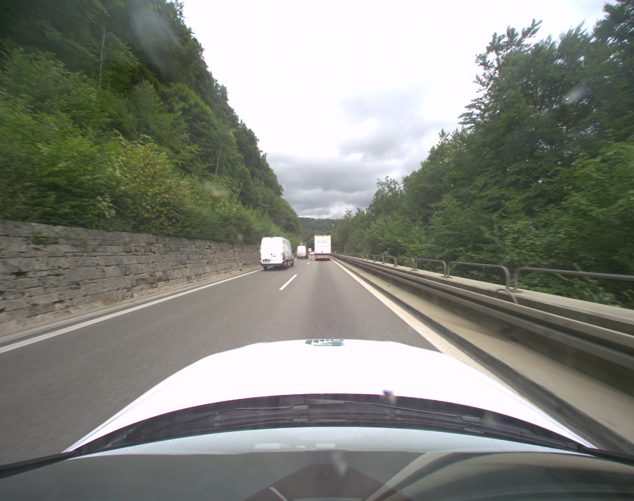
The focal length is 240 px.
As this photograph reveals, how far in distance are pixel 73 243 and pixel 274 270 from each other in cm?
1303

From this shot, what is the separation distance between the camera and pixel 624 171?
25.4 feet

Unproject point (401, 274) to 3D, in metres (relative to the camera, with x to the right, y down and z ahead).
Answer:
(2.78, 0.89, 8.28)

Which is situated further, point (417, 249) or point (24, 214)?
point (417, 249)

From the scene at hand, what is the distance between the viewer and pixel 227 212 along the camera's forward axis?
1616cm

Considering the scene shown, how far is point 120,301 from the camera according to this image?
7.33 meters

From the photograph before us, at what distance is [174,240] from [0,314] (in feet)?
21.6

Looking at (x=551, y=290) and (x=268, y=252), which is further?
(x=268, y=252)

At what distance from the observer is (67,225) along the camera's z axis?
6.73 meters

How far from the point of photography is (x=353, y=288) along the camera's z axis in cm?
969

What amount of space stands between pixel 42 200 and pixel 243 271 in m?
12.9

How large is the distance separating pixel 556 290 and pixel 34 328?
13.8 metres

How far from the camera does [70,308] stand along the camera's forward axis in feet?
19.4

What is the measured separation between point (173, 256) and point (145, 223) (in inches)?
72.0

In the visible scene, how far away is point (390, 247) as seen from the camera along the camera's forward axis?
27076 millimetres

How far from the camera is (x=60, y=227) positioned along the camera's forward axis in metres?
6.33

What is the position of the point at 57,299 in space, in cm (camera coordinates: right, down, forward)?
(-634, 120, 570)

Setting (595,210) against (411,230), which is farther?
(411,230)

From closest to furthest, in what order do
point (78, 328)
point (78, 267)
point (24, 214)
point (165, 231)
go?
point (78, 328) < point (24, 214) < point (78, 267) < point (165, 231)

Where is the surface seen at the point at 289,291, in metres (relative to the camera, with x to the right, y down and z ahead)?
(-1.19, 1.57, 8.92)

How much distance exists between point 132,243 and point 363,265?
12.3 metres

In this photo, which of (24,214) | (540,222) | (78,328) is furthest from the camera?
(540,222)

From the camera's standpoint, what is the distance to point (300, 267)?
2244 cm
